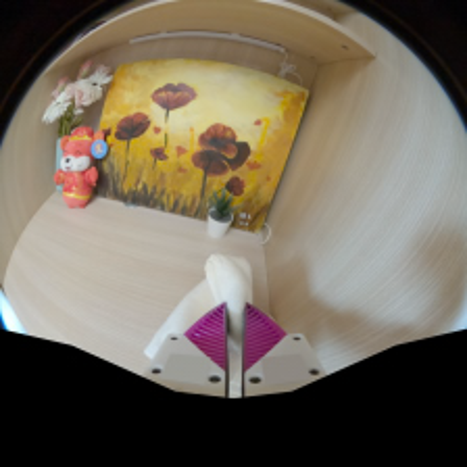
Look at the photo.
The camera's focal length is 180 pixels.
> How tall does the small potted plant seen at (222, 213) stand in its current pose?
9.3 cm
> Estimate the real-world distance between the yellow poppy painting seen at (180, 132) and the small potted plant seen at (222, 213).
21.0 cm
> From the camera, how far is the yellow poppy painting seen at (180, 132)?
34.4 cm
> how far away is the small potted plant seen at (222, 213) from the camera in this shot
41.6 cm
